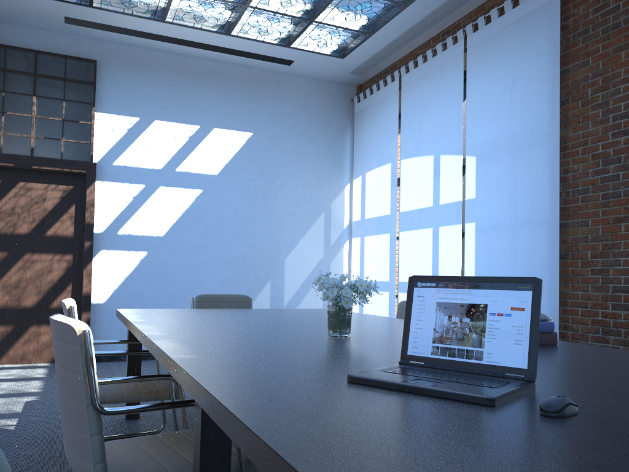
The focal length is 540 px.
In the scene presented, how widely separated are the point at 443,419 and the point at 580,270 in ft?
12.8

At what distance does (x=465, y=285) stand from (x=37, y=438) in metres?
3.19

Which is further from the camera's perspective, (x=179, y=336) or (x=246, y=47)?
(x=246, y=47)

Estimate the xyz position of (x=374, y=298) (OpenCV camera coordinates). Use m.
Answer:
(0.81, 0.55, 7.35)

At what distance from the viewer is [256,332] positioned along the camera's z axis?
8.57ft

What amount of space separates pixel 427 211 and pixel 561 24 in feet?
7.63

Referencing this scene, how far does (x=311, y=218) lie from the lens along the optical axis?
786 centimetres

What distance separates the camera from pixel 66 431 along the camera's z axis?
6.30ft

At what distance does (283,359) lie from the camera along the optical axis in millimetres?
1762

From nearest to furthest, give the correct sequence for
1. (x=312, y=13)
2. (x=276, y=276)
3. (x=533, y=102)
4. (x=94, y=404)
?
(x=94, y=404), (x=533, y=102), (x=312, y=13), (x=276, y=276)

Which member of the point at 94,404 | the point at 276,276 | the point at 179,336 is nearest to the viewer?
the point at 94,404

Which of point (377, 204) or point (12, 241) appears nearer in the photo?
point (12, 241)

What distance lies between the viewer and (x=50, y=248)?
6.55 m

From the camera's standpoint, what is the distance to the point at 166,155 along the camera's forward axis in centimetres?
706

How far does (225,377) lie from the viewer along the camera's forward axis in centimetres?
143

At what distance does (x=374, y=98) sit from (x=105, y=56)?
139 inches

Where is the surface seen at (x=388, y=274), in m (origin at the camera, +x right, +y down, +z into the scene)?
(0.96, 0.22, 7.03)

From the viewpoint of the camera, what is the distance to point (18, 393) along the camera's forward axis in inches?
191

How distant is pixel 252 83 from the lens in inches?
298

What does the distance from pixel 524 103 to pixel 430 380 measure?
170 inches

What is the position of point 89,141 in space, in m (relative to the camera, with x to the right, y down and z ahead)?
(-2.75, -1.43, 6.66)

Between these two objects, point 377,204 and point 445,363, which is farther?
point 377,204

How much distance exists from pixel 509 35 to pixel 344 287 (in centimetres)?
393
